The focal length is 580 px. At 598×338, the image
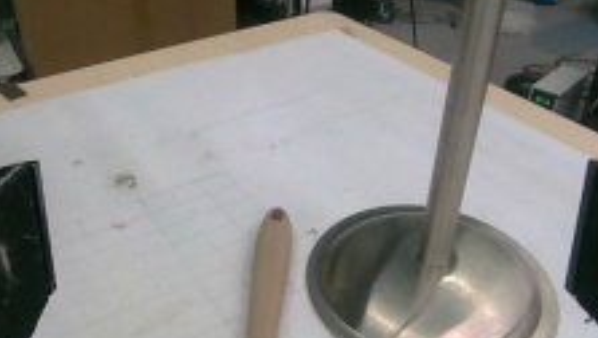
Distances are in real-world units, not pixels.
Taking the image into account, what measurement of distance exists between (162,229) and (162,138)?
0.412ft

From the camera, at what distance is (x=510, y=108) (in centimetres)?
59.2

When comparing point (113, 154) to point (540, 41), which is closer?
point (113, 154)

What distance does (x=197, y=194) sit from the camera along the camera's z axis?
44.1 centimetres

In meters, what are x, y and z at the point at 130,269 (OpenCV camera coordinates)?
(-0.111, 0.066, 0.372)

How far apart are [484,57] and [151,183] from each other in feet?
0.894

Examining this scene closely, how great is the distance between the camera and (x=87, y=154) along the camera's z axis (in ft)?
1.586

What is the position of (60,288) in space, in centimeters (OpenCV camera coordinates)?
(-15.1, 7.6, 35.7)

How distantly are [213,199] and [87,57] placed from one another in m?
1.721

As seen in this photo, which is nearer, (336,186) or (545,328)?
(545,328)

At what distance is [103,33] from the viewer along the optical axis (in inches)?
77.03

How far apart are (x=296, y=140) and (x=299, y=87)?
4.13 inches

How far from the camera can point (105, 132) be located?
51.5 cm

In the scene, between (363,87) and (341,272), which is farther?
(363,87)

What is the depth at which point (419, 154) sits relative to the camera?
1.617ft

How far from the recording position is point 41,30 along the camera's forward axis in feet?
6.082

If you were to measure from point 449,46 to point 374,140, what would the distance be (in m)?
2.051

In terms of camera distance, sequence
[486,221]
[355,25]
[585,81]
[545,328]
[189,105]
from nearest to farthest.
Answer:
[545,328]
[486,221]
[189,105]
[355,25]
[585,81]

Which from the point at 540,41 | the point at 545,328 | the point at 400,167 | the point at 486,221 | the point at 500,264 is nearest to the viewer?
the point at 545,328

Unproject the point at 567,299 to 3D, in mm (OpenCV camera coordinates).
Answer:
(158, 77, 361)

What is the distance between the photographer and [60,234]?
1.306ft

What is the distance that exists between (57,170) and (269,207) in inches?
7.14

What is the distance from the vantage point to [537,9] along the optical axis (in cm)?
281.8
